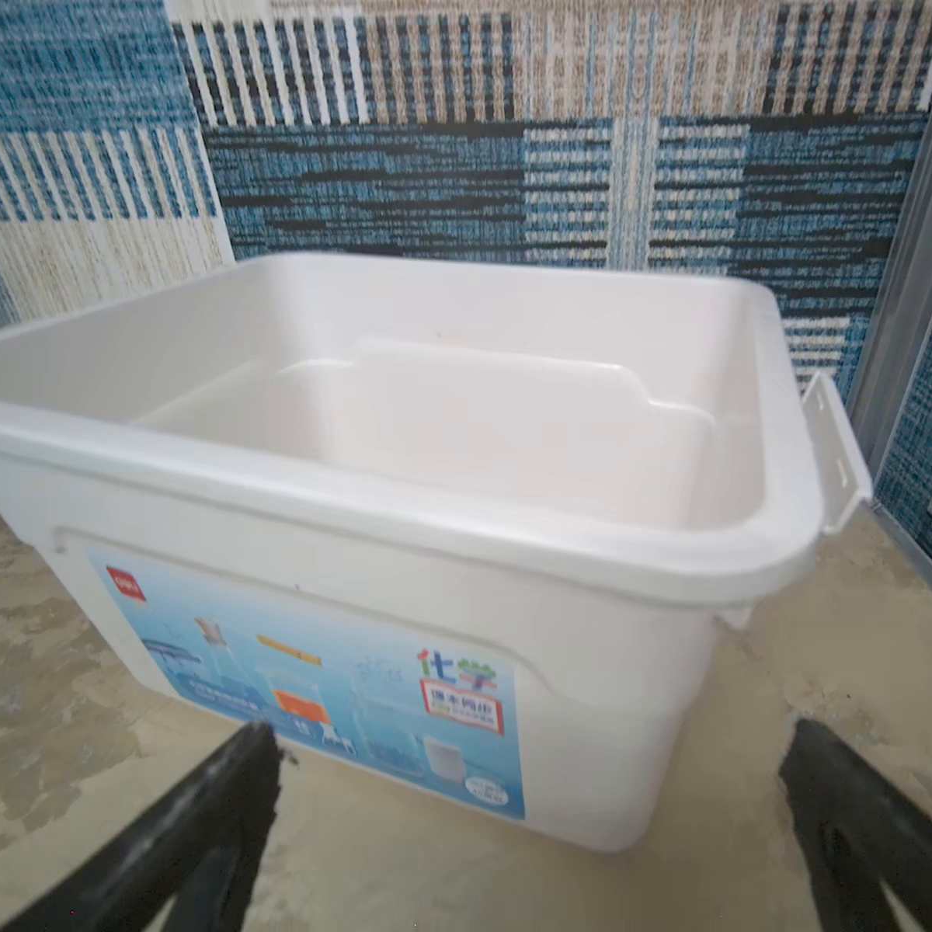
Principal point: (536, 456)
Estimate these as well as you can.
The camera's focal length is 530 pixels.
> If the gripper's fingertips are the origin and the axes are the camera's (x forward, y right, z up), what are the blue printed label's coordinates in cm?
(9.3, -4.5, -3.2)
